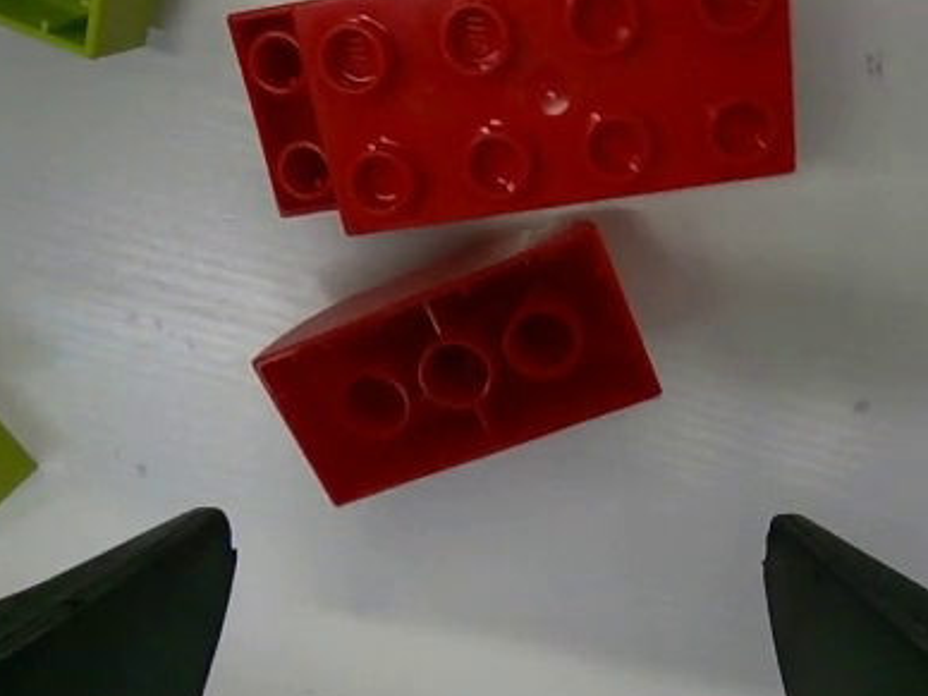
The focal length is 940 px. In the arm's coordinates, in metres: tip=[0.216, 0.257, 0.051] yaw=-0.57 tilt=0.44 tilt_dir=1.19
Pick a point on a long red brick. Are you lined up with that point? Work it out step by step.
Long red brick: at (546, 75)
Going straight down, the gripper lands at: (521, 420)
Error right in the image ≈ 0.008 m
Error up in the image ≈ 0.069 m
Image right, in the arm's axes = (cos(yaw), sin(yaw)) = (cos(-0.57), sin(-0.57)) = (0.842, -0.540)
Image up, in the arm's axes = (-sin(yaw), cos(yaw)) = (0.540, 0.842)
Move = error right × image right + error up × image up = 0.008 × (0.842, -0.540) + 0.069 × (0.540, 0.842) = (0.044, 0.054) m
Target = tip + move = (0.216, 0.257) + (0.044, 0.054) = (0.260, 0.311) m
Distance to move = √(0.044² + 0.054²) = 0.070 m
Lined up (within 0.02 m)? 0.070 ≥ 0.02, so no
